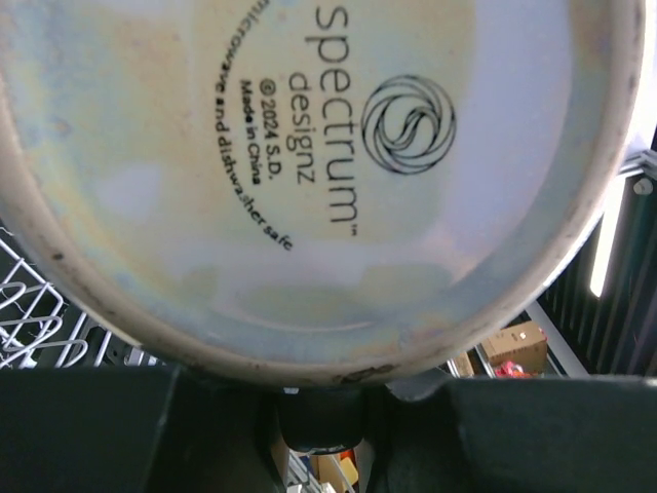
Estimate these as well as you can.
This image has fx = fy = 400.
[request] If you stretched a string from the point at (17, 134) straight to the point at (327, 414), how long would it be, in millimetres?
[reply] 67 mm
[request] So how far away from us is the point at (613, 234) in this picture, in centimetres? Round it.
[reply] 295 cm
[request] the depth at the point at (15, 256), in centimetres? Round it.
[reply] 35 cm
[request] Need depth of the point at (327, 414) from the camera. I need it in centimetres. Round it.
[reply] 8 cm
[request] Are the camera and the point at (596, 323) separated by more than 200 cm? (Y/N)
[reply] Y
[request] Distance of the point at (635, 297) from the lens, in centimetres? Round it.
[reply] 291 cm
